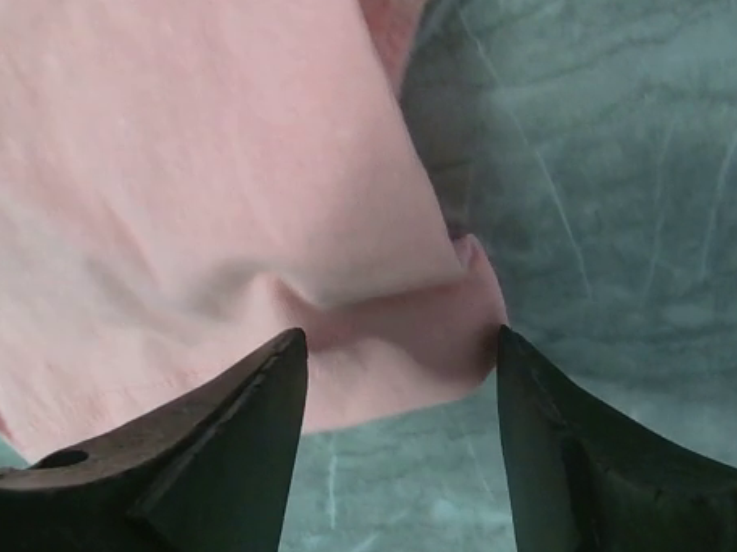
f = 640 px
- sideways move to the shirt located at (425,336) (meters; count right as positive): 0.006
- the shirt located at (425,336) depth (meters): 0.147
